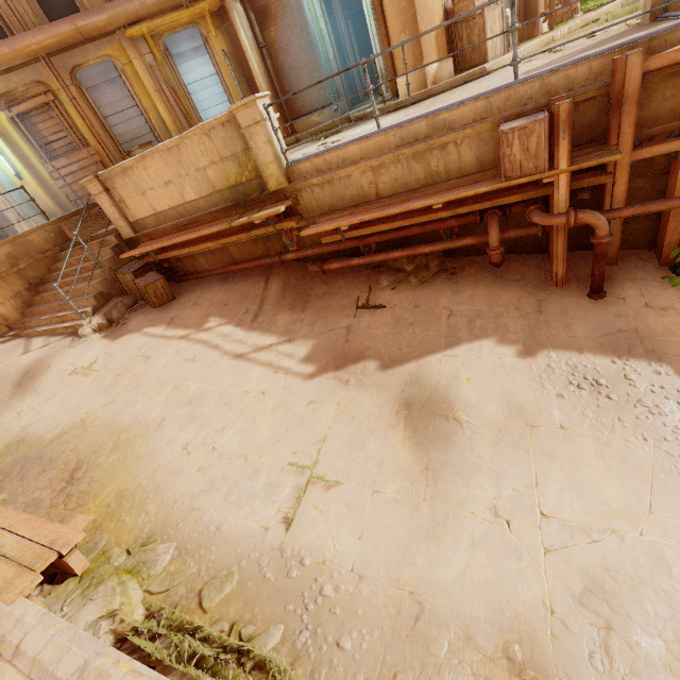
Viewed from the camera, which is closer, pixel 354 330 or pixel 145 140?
pixel 354 330

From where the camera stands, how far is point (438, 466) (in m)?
4.05

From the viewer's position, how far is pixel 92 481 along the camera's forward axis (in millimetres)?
4809

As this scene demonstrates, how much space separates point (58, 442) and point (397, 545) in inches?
223

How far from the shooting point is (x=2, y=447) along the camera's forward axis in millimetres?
5977

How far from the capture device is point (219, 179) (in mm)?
7047

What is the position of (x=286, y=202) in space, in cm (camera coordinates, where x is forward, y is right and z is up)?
(648, -102, 262)

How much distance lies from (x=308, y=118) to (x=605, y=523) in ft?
46.2

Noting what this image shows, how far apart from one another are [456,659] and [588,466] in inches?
92.0

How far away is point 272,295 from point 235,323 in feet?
3.28

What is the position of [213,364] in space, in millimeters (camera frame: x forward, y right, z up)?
(6344, -2369, -466)

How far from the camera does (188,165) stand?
7.06 metres

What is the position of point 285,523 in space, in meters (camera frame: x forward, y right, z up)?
(3.89, -0.63, -2.10)

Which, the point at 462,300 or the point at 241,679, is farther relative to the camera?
the point at 462,300

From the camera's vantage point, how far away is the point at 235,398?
562 centimetres

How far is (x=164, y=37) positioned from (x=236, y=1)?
8.90ft

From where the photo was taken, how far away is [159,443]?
521 cm

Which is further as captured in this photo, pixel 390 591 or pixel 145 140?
pixel 145 140

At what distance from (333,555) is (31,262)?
1152cm

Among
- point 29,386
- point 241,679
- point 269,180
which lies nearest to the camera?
point 241,679

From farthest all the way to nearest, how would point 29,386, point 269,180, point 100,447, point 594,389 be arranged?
point 29,386 > point 269,180 > point 100,447 > point 594,389

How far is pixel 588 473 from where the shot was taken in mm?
3650

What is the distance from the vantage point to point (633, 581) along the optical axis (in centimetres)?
293
